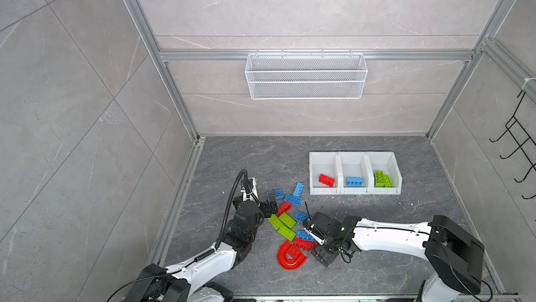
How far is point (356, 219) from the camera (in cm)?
63.0
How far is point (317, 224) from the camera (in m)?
0.681
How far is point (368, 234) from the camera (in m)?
0.575
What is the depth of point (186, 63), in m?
0.976
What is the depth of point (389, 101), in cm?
112.1
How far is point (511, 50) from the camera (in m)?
0.806
